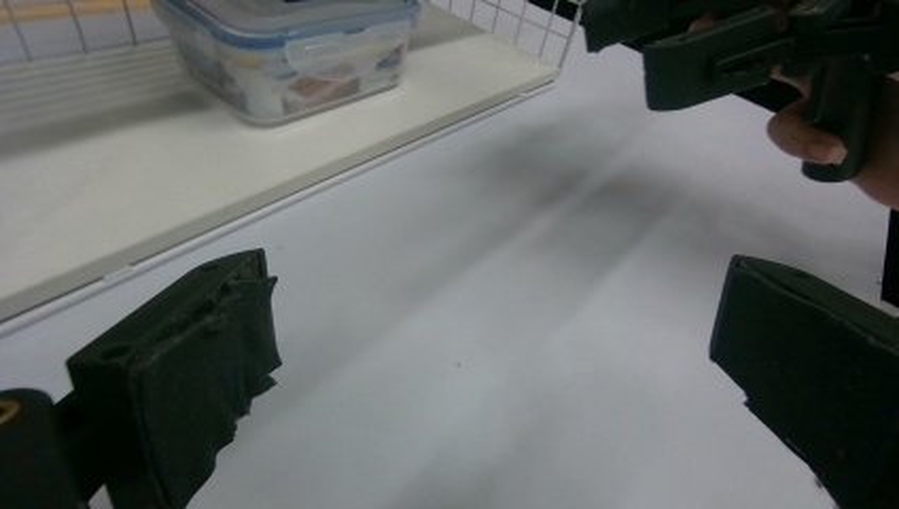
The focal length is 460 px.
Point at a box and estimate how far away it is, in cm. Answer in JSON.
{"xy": [289, 58], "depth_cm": 21.8}
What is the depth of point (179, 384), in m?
0.062
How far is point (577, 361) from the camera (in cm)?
19.3
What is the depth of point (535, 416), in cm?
17.1
